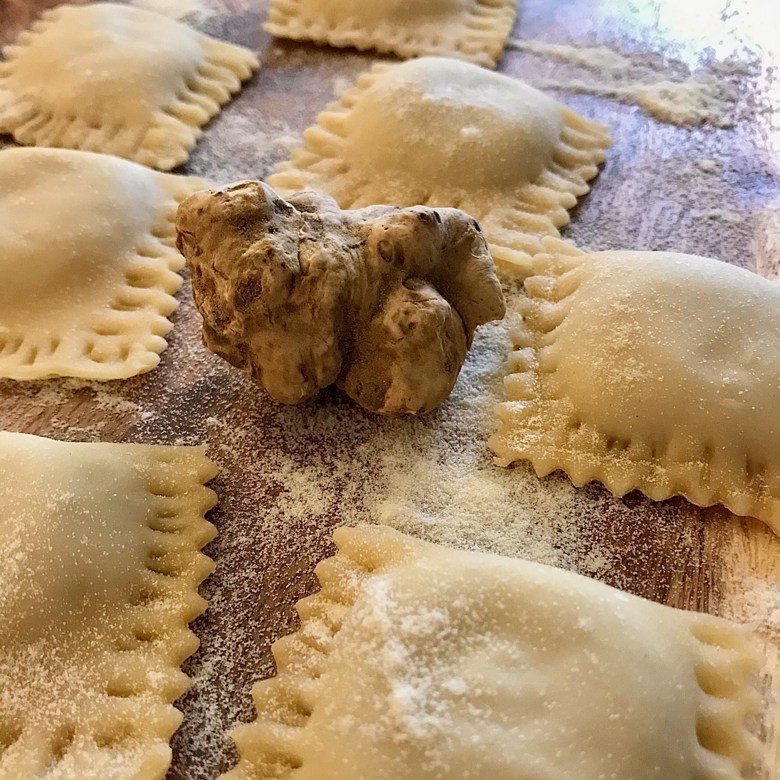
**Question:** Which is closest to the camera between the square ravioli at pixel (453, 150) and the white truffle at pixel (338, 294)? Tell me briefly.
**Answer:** The white truffle is the nearer one.

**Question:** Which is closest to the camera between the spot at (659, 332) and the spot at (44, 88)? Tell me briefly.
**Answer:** The spot at (659, 332) is the nearer one.

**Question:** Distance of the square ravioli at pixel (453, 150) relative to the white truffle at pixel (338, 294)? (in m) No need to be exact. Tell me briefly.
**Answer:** 0.05 m or so.

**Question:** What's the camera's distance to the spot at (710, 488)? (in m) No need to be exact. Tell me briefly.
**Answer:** About 0.17 m from the camera.

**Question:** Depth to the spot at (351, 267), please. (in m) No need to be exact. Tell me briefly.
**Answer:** Depth: 0.16 m.

